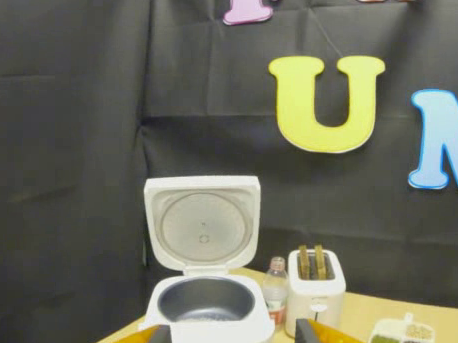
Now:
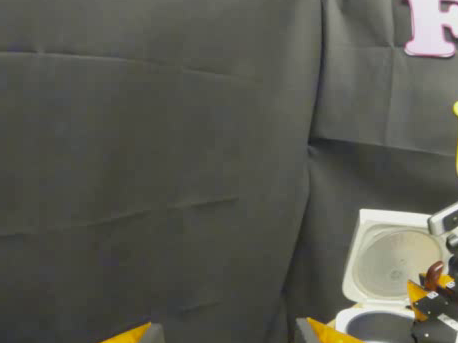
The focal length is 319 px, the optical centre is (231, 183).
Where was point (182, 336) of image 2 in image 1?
[53, 321]
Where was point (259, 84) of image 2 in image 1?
[75, 77]
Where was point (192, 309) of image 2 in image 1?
[53, 295]
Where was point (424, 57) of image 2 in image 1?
[241, 24]
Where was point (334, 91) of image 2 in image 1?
[159, 71]
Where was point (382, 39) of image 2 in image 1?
[203, 14]
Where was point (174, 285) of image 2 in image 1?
[28, 274]
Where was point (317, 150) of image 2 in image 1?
[150, 129]
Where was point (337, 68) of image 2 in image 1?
[161, 49]
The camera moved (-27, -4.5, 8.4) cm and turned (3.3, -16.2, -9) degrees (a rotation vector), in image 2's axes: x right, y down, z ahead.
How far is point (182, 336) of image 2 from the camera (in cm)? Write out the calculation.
Same point in image 1: (53, 321)
Lens distortion: too large to triangulate
Estimated depth ≈ 92.8 cm
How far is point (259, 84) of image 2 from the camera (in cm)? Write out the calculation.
Same point in image 1: (75, 77)
Lens distortion: too large to triangulate
Estimated depth ≈ 99.0 cm
